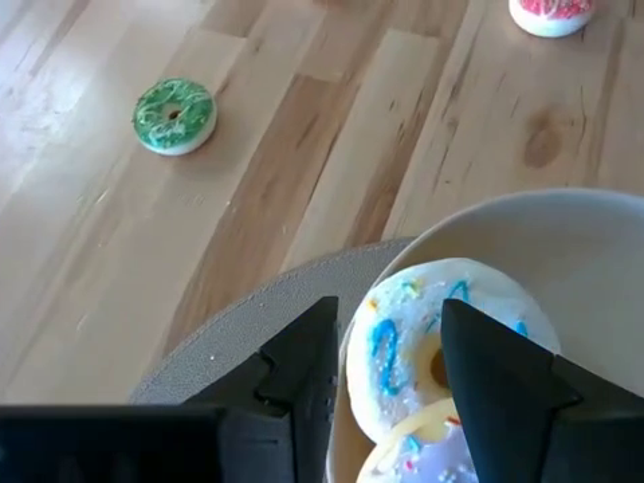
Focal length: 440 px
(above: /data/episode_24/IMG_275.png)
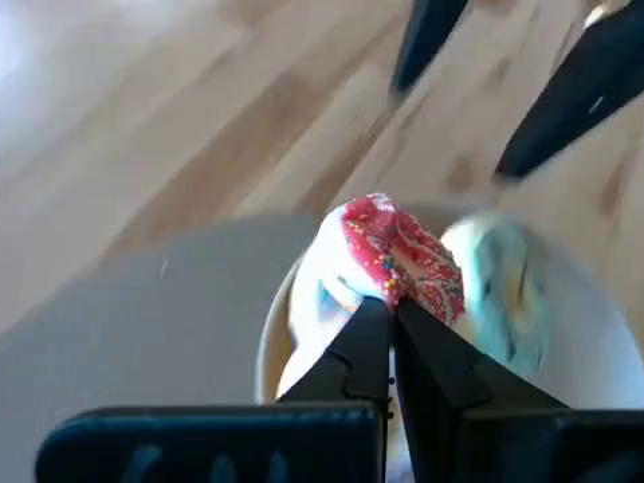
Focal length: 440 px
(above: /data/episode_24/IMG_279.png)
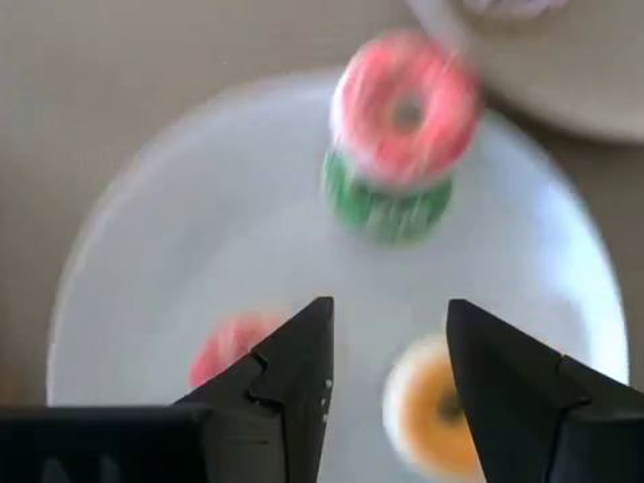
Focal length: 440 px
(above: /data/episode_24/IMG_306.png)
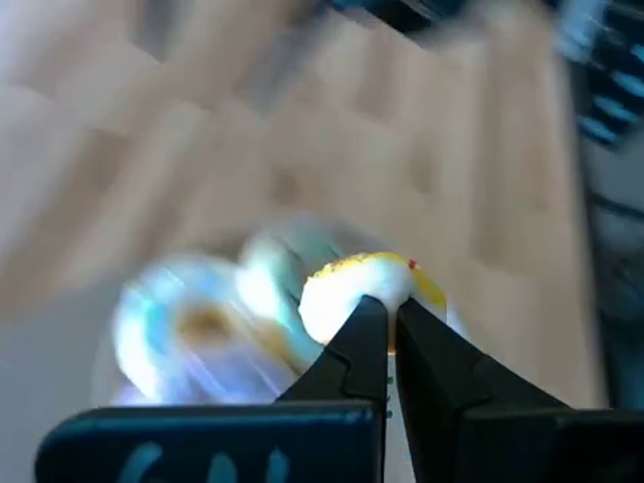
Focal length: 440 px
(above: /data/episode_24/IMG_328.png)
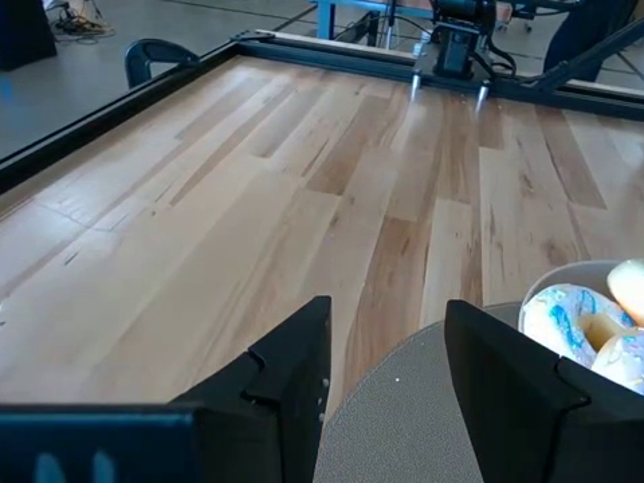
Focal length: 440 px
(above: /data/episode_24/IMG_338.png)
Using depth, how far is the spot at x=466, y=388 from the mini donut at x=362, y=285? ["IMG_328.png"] 0.047 metres
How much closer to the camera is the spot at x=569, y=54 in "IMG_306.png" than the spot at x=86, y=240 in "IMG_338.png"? 0.176 metres
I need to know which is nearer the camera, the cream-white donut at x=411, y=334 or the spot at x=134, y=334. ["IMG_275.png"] The cream-white donut at x=411, y=334
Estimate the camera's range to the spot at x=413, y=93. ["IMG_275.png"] 0.255 metres
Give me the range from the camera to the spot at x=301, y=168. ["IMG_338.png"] 0.455 metres
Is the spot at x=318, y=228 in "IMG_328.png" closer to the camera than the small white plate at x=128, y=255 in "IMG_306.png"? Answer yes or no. No
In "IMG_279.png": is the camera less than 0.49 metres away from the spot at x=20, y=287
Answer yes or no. Yes
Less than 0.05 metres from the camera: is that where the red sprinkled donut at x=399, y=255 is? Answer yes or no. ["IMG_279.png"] No
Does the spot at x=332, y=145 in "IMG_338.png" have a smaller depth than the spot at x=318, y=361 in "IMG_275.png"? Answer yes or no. No
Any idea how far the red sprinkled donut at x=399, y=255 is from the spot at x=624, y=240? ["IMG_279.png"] 0.268 metres
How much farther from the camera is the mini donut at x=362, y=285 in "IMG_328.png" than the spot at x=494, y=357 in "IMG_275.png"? 0.033 metres
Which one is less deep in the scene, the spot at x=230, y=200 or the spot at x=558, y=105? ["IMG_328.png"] The spot at x=230, y=200
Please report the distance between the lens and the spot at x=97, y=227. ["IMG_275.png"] 0.260 metres
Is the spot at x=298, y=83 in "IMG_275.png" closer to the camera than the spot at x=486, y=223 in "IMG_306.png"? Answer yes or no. No
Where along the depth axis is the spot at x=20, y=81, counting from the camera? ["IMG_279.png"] 0.290 metres
